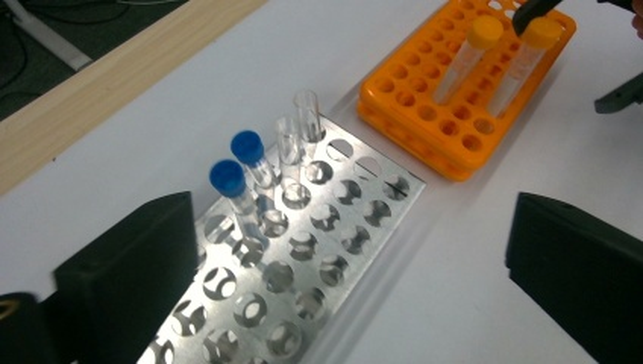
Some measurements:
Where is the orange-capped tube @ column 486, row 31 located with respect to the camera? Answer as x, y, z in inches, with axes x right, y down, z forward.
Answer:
(4.2, -3.8, 8.3)
